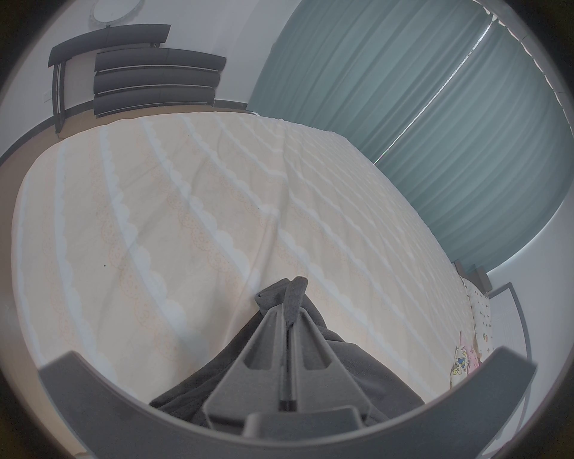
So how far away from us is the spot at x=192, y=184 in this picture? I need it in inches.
6.9 in
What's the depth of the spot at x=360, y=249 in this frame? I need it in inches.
10.3 in
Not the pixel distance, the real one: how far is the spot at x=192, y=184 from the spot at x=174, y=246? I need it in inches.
3.5 in
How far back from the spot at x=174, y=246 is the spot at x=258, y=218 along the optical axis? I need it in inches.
2.7 in
